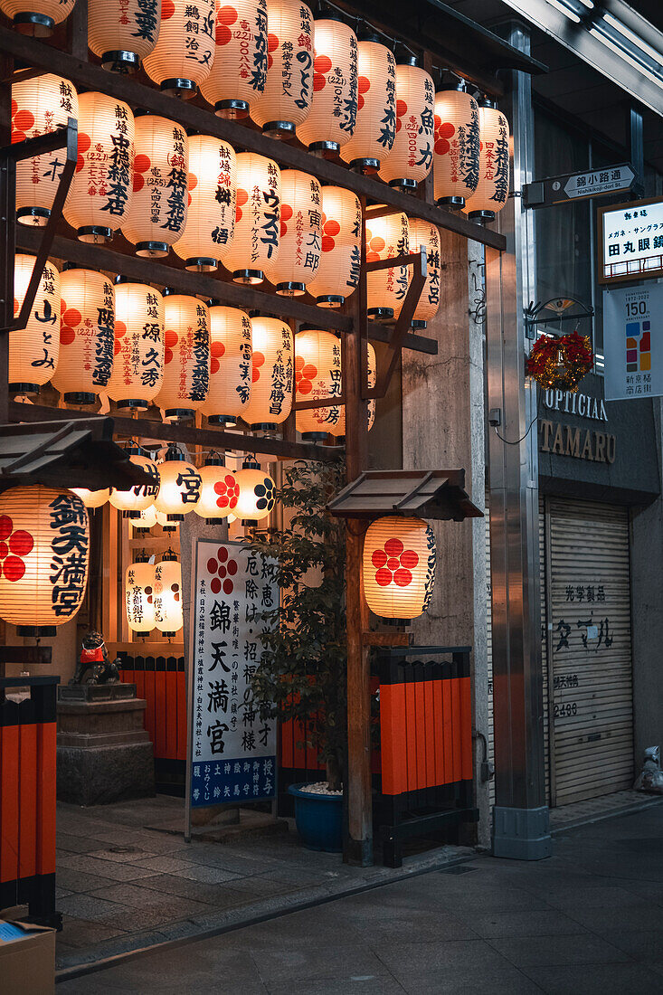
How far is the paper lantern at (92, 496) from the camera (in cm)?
1007.0
